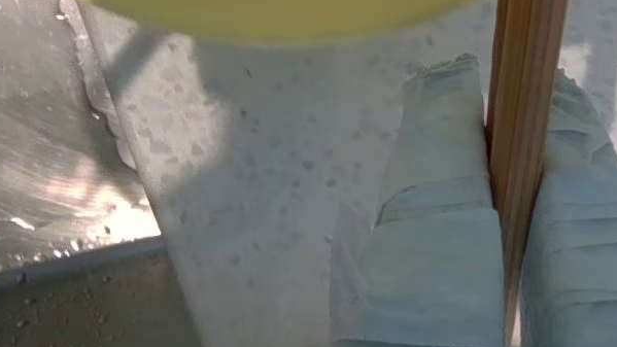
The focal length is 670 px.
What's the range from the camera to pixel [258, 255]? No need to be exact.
197 mm
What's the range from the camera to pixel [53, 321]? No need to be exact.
421 mm
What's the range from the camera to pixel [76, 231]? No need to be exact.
424 mm
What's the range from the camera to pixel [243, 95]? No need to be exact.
175 mm
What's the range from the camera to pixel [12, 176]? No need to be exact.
406 mm
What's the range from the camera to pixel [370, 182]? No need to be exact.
186 mm
